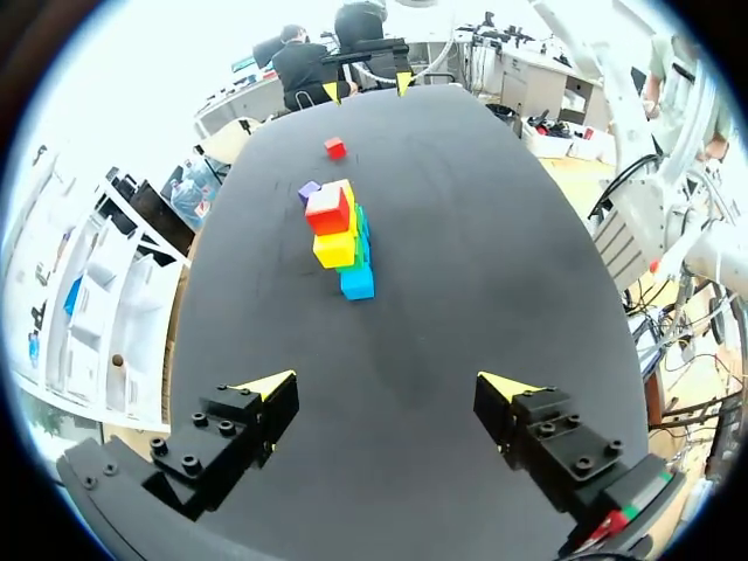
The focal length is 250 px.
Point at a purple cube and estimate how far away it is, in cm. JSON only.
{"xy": [302, 192], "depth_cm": 34.2}
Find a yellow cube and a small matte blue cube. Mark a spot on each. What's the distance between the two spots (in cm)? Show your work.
Yellow cube: at (333, 250), depth ≈ 20.9 cm
Small matte blue cube: at (357, 283), depth ≈ 25.6 cm
Offset in the image plane ≈ 3.2 cm
Depth offset = 25.6 - 20.9 = 4.7 cm
Straight-line distance = √(offset in the image plane² + depth offset²) = √(3.2² + 4.7²) = 5.7 cm
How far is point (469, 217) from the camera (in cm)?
31.2
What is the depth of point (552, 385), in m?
0.20
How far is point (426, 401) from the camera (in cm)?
22.0
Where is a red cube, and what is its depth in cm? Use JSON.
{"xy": [329, 209], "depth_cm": 18.8}
